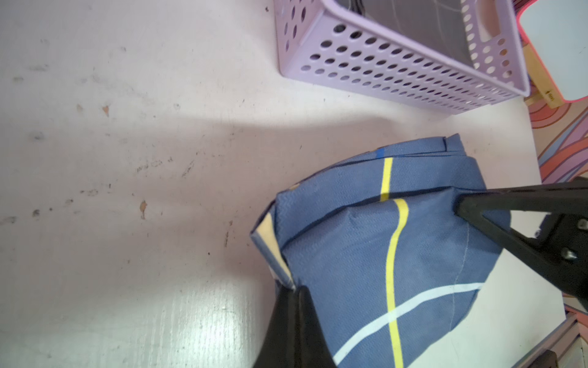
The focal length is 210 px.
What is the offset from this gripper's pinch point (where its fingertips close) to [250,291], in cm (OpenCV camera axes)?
(-3.3, 2.7, 5.9)

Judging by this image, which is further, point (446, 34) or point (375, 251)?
point (446, 34)

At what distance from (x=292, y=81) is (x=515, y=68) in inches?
12.16

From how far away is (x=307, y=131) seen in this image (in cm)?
19.7

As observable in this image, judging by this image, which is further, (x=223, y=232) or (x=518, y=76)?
(x=518, y=76)

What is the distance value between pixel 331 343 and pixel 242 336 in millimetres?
63

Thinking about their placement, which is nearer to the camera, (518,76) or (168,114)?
(168,114)

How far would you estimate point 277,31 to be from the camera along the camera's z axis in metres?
0.19

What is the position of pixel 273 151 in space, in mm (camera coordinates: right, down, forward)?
(-18, -24, 178)

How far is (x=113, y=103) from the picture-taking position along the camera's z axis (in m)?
0.13

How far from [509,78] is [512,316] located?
351 millimetres

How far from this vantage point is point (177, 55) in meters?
0.15

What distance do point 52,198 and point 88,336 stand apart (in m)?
0.07

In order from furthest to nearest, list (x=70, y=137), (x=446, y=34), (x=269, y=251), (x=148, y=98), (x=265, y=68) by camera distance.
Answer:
(x=446, y=34) → (x=265, y=68) → (x=148, y=98) → (x=70, y=137) → (x=269, y=251)

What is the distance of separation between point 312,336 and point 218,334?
0.11 metres

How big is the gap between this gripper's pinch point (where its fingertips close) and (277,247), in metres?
0.02

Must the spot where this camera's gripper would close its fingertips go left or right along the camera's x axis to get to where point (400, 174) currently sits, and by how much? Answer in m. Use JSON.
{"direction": "right", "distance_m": 0.080}

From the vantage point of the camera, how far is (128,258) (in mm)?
125

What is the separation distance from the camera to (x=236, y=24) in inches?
6.99

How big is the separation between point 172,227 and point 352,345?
14.6 cm

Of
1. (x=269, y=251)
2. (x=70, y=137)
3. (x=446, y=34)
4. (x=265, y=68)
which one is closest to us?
(x=269, y=251)

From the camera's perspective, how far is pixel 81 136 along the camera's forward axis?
123mm

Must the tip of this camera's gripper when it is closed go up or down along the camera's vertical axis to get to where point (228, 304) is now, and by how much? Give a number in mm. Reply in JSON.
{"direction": "down", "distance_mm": 32}

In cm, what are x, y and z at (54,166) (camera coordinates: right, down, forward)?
(-13.6, -0.7, 11.6)

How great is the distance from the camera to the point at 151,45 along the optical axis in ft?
0.48

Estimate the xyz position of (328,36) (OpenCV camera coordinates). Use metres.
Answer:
(0.024, -0.094, 0.142)

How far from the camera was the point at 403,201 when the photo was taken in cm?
15.3
